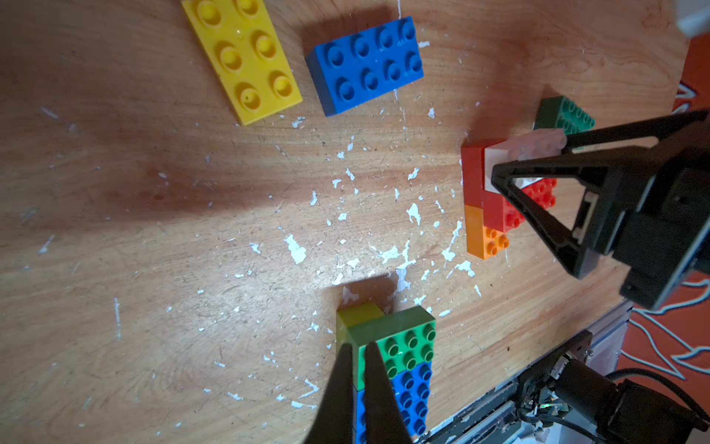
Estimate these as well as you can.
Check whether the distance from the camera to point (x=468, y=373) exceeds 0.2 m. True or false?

True

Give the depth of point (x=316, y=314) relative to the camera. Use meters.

0.179 m

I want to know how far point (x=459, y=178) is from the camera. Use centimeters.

21.6 cm

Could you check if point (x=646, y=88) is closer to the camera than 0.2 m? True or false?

False

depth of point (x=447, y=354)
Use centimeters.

26.2 cm

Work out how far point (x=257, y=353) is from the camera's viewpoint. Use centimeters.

16.5 cm

